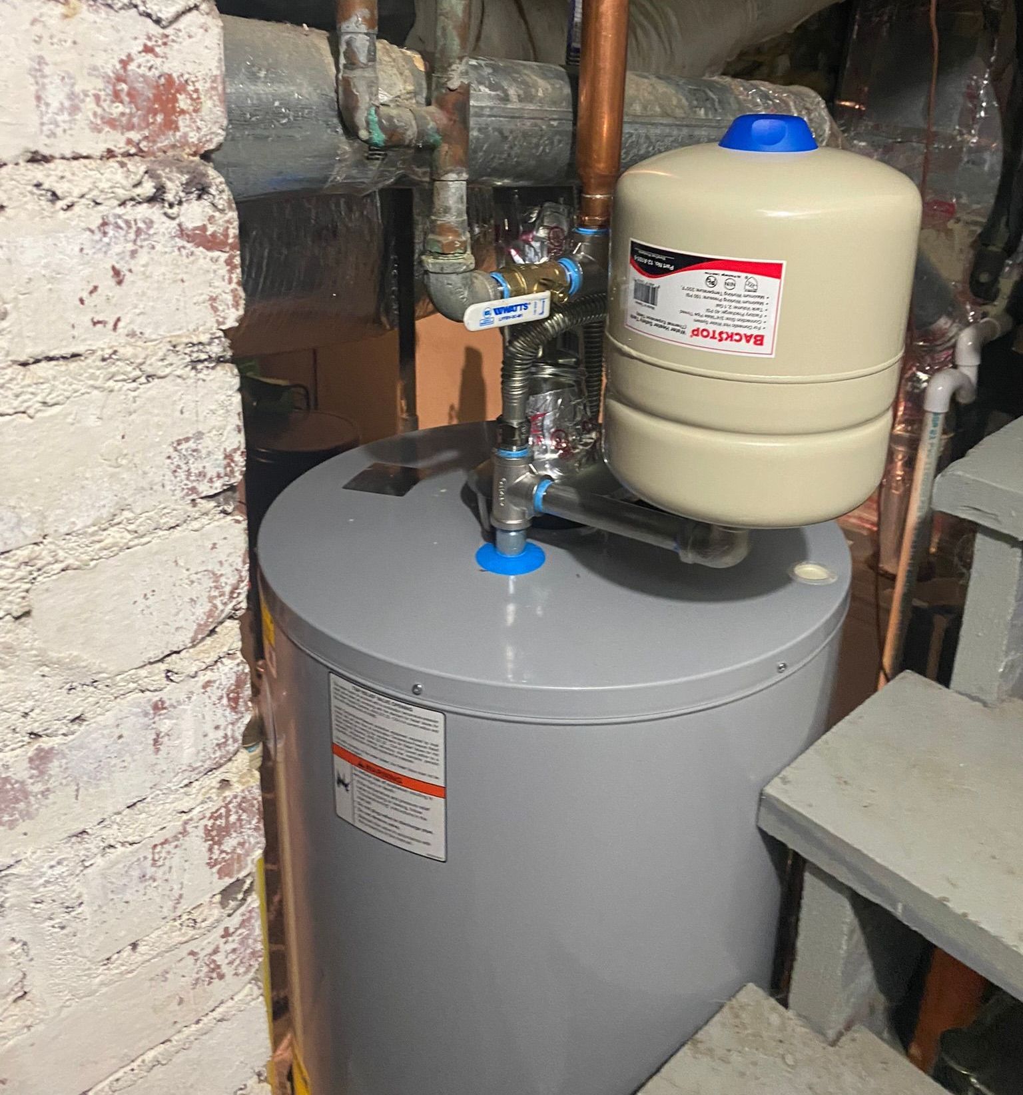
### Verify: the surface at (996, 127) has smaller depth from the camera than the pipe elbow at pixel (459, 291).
No

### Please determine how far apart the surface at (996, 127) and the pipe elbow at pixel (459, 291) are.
About 88 cm

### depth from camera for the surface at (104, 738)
About 110 cm

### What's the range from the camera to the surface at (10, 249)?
About 97 cm

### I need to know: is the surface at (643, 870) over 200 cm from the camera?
No

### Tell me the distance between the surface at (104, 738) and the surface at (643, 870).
About 43 cm

